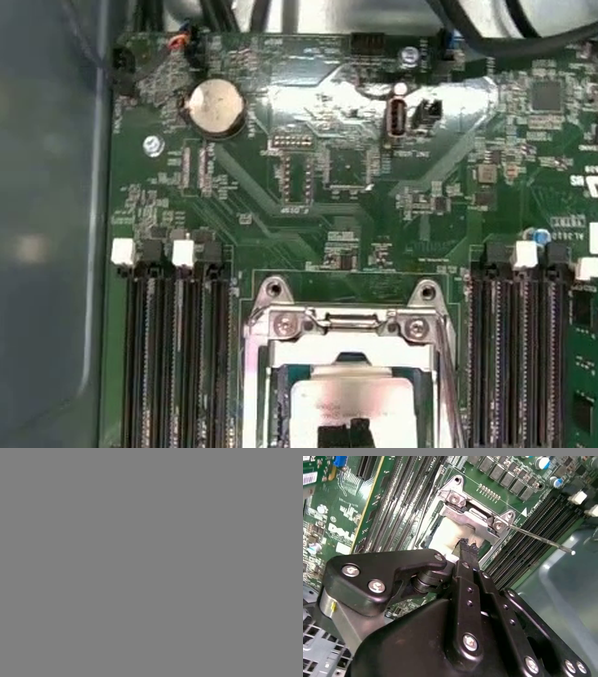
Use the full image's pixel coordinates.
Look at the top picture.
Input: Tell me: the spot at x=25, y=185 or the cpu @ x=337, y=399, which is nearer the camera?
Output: spot at x=25, y=185
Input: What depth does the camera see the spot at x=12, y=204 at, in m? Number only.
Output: 0.139
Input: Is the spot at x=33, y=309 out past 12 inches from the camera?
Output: No
